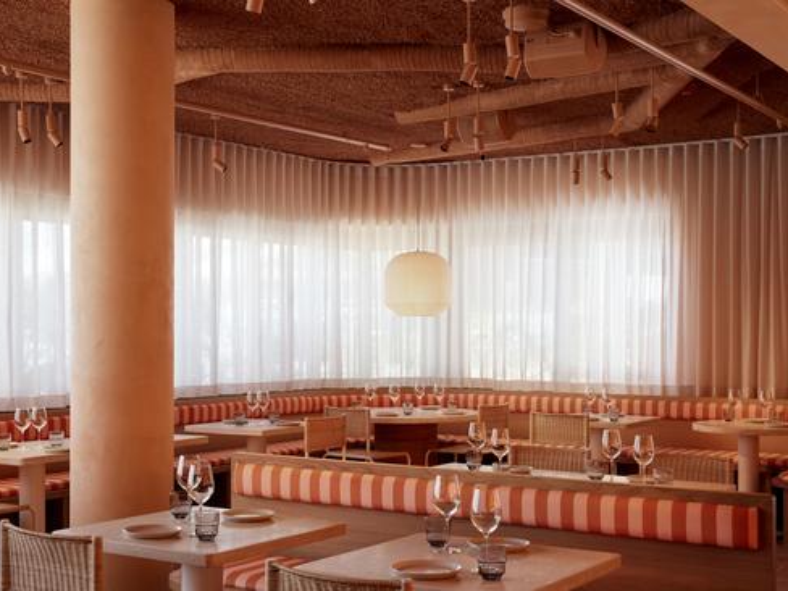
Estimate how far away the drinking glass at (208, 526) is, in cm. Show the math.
Endpoints: (206, 506), (206, 541)
True size ≈ 13.3 cm
Apparent size = 541 - 506 = 35 px
Focal length ≈ 1140 px
Distance from the camera = focal length * true size / apparent size = 1140 * 13.3 / 35 = 433.2 cm
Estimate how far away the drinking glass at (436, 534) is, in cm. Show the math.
Endpoints: (436, 515), (437, 553)
True size ≈ 13.5 cm
Apparent size = sqrt((437 - 436)^2 + (553 - 515)^2) = 38 px
Distance from the camera = focal length * true size / apparent size = 1140 * 13.5 / 38 = 405.0 cm
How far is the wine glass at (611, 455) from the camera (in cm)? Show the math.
Endpoints: (612, 428), (612, 476)
True size ≈ 23.4 cm
Apparent size = 476 - 428 = 48 px
Distance from the camera = focal length * true size / apparent size = 1140 * 23.4 / 48 = 555.8 cm
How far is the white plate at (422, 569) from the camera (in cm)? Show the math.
Endpoints: (391, 569), (461, 569)
True size ≈ 23.2 cm
Apparent size = 461 - 391 = 70 px
Distance from the camera = focal length * true size / apparent size = 1140 * 23.2 / 70 = 377.8 cm
